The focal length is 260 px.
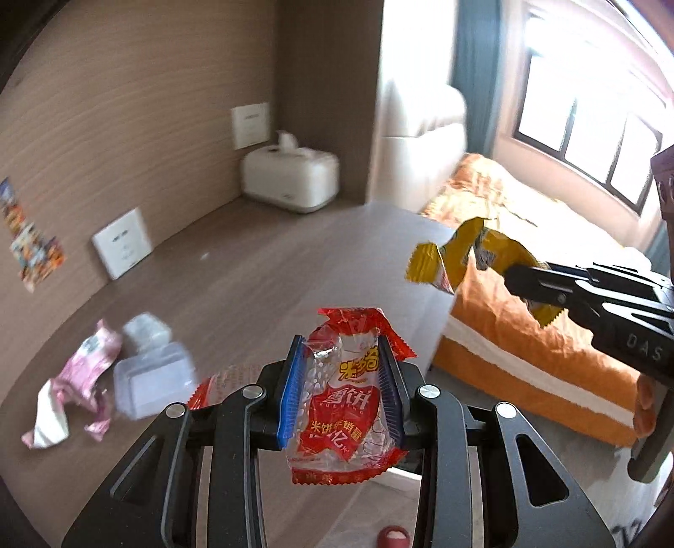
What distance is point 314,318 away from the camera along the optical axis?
281 millimetres

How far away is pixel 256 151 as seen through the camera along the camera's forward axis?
1.391ft

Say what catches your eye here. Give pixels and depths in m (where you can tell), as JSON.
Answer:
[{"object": "bright dark-framed window", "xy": [590, 131]}, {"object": "orange-covered bed", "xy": [527, 337], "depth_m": 0.626}, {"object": "grey-brown tabletop", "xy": [253, 270], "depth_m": 0.331}]

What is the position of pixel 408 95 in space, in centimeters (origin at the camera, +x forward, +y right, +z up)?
(57.6, 20.4, 53.3)

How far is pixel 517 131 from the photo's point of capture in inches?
62.81

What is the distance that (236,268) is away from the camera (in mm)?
331

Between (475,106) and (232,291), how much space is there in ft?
7.59

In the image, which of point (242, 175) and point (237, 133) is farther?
point (242, 175)

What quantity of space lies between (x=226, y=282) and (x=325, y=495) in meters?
0.27

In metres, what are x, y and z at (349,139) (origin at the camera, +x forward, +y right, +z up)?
(0.412, 0.022, 0.254)

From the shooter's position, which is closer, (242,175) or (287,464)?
(287,464)

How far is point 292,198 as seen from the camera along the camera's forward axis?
1.377 ft

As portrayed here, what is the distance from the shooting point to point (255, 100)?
1.272 feet

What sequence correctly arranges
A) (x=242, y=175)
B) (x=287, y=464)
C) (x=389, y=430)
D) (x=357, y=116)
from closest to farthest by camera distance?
(x=389, y=430) → (x=287, y=464) → (x=357, y=116) → (x=242, y=175)

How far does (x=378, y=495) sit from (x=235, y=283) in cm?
89.3

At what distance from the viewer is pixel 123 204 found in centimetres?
27.4

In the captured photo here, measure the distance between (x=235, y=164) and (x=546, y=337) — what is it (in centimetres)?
96.1

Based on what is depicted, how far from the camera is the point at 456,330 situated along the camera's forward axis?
727 mm
